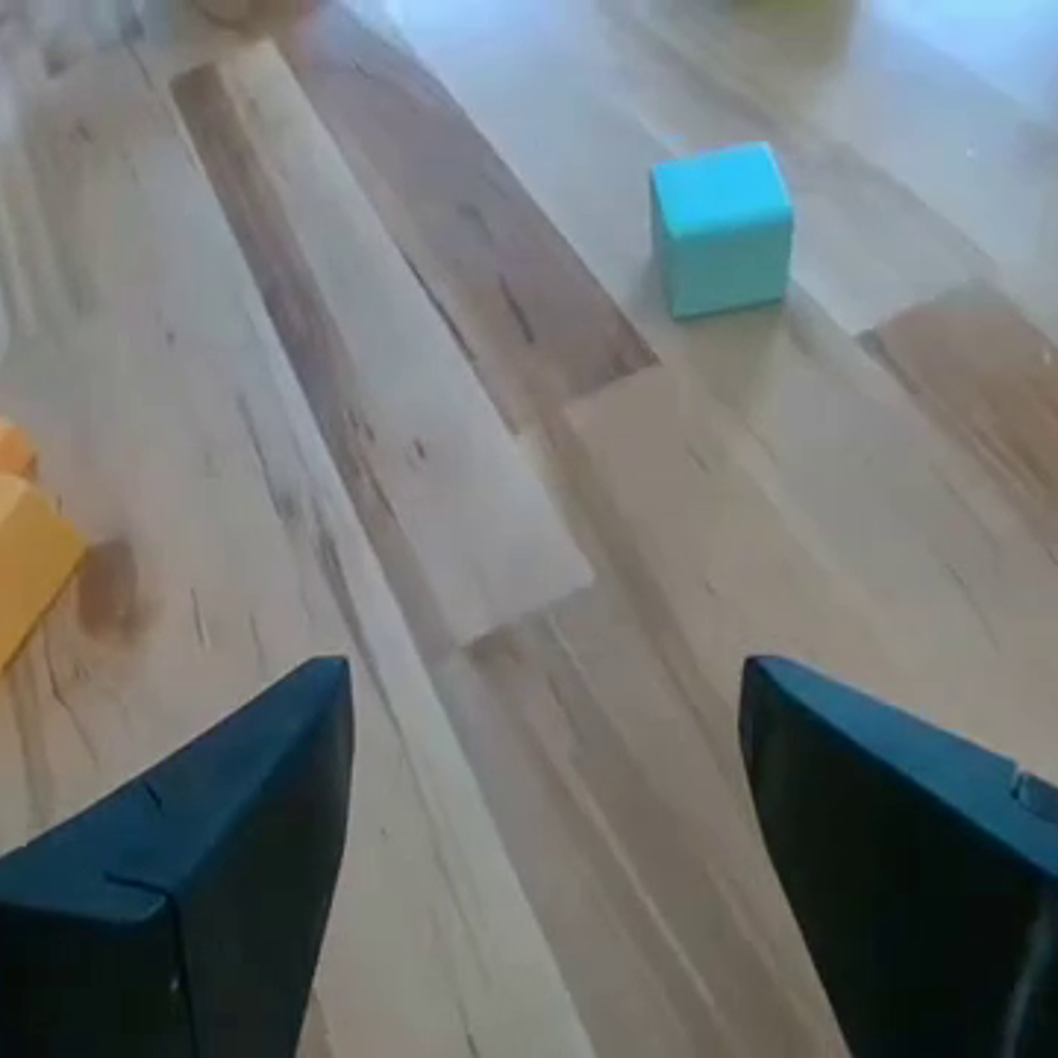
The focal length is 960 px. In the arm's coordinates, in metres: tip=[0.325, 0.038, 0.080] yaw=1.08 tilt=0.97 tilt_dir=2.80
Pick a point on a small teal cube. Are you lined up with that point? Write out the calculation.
Small teal cube: pixel (721, 192)
Spot straight below the gripper: (626, 884)
Offset right in the image ~ 0.040 m
Offset up in the image ~ 0.153 m
Image right, in the arm's axes = (cos(yaw), sin(yaw)) = (cos(1.08), sin(1.08)) = (0.471, 0.882)
Image up, in the arm's axes = (-sin(yaw), cos(yaw)) = (-0.882, 0.471)
Move = offset right * image right + offset up * image up = 0.040 * (0.471, 0.882) + 0.153 * (-0.882, 0.471) = (-0.116, 0.107) m
Target = tip + move = (0.325, 0.038) + (-0.116, 0.107) = (0.209, 0.145) m
Distance to move = sqrt((-0.116)**2 + 0.107**2) = 0.158 m
Lined up (within 0.02 m)? 0.158 >= 0.02, so no
